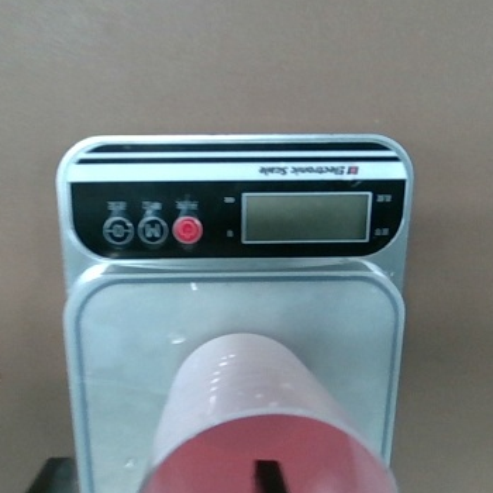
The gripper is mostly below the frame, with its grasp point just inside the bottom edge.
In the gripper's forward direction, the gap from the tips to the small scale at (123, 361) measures 7.6 cm.
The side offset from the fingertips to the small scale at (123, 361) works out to 2.2 cm to the left.
